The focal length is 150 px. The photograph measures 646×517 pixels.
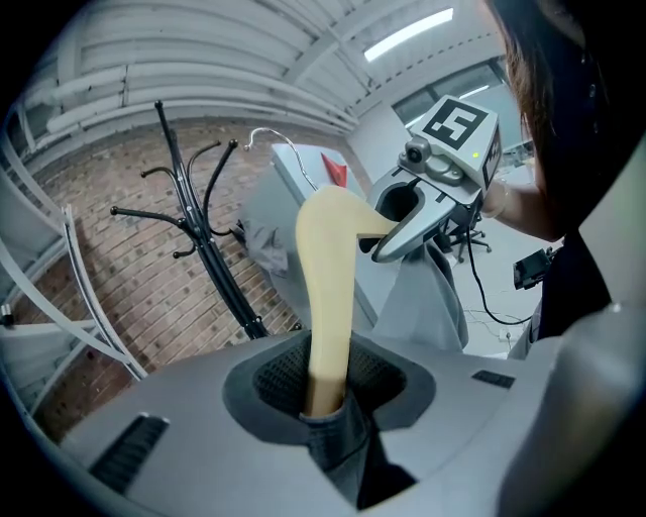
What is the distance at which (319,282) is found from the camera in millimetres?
95

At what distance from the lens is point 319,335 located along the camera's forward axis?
0.087m

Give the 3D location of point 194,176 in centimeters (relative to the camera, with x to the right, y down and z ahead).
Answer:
(-82.4, -50.8, 72.2)

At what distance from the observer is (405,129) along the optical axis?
2.236 metres

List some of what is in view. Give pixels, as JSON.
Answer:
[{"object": "hanger", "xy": [327, 293]}]

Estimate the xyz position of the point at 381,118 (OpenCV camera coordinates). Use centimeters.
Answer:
(111.7, -273.2, 230.1)

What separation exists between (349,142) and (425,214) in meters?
3.633

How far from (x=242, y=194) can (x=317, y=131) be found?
1.997 m

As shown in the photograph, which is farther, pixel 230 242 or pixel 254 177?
pixel 254 177

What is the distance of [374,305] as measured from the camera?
56.8 cm

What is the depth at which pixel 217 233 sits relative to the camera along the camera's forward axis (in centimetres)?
36.4

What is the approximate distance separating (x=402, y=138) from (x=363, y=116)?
35.51 inches

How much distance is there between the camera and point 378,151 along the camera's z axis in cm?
267.6

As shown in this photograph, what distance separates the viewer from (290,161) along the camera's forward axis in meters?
0.448

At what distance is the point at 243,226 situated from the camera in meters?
0.412

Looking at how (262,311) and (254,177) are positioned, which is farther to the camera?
(254,177)

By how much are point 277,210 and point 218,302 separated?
593mm

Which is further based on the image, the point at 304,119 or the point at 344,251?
the point at 304,119
